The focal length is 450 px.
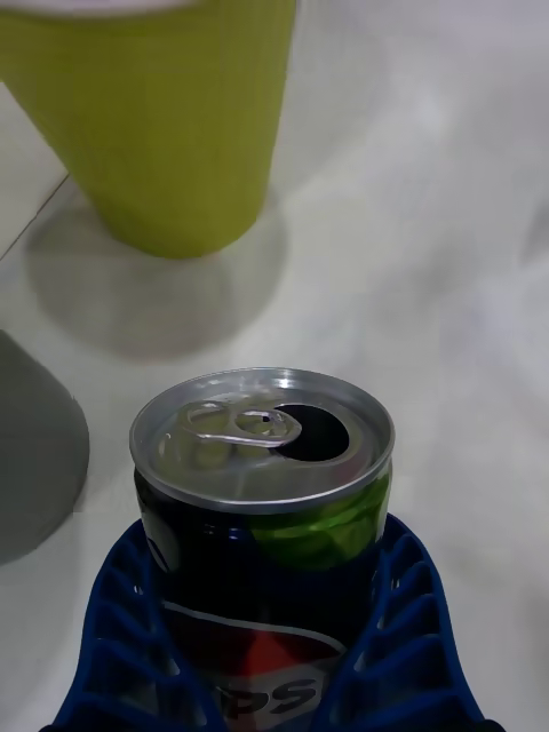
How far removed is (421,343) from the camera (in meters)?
0.378

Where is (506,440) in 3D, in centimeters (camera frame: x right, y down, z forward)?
(18.6, 5.8, 35.7)

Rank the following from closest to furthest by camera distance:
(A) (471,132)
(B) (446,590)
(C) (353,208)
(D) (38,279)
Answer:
(B) (446,590) < (D) (38,279) < (C) (353,208) < (A) (471,132)

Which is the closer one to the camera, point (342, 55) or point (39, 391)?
point (39, 391)

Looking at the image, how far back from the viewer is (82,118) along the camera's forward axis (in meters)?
0.231

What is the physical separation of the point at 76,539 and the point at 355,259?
0.319 metres

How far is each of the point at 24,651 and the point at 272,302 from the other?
0.313m

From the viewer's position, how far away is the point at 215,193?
12.44 inches

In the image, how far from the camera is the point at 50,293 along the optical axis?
380 mm

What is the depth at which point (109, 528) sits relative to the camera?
1.080 ft

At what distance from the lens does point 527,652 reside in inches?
12.39

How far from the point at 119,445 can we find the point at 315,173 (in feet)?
0.987

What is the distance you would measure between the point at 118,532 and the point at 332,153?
0.382 metres

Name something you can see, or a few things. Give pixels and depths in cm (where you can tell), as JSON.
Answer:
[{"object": "can", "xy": [264, 502]}, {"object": "gray bin", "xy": [34, 447], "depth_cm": 24.7}, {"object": "green bin", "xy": [161, 126], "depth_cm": 23.6}]

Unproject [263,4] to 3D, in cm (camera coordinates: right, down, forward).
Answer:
(-0.4, -16.0, 19.5)

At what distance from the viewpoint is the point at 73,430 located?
1.017 feet

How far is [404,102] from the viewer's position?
451 millimetres

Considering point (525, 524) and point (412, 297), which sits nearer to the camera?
point (525, 524)
